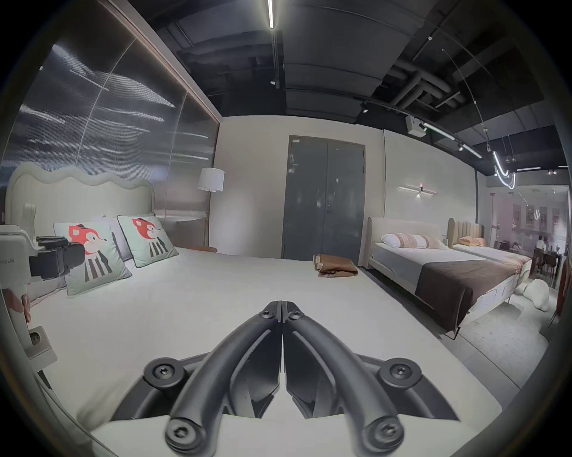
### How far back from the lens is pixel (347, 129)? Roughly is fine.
2.8 m

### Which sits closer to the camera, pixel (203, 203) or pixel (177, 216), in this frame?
Pixel (177, 216)

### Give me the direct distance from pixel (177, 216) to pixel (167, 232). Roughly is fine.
0.3 m

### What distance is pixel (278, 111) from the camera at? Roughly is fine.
2.7 m

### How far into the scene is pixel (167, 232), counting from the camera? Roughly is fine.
1.8 m

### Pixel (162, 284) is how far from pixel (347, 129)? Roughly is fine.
3.5 m

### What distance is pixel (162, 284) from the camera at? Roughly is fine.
0.7 m

